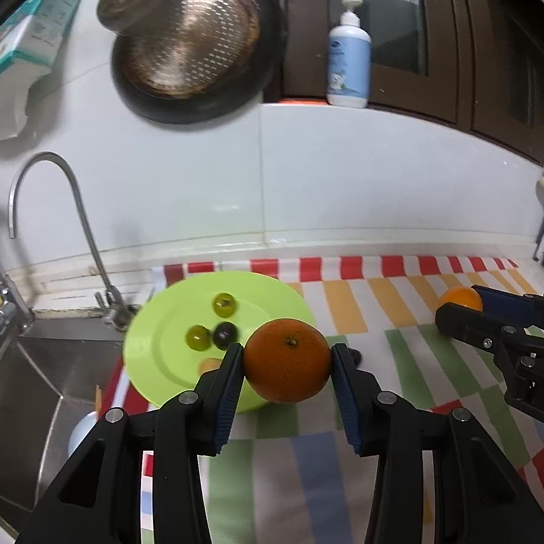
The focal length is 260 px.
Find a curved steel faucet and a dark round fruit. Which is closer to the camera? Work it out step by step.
Curved steel faucet: pixel (116, 316), depth ≈ 29.1 cm
Dark round fruit: pixel (226, 333), depth ≈ 26.0 cm
Depths: 26.0 < 29.1
Closer to the camera: dark round fruit
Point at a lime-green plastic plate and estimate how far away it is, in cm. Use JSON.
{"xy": [160, 365], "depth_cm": 24.3}
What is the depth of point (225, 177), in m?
0.321
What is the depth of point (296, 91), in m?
0.312
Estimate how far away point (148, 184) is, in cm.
30.7
